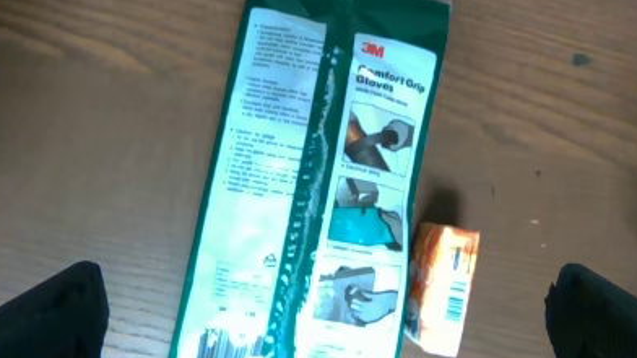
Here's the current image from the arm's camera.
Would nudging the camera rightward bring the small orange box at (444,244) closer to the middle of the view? yes
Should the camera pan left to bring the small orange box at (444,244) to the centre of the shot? no
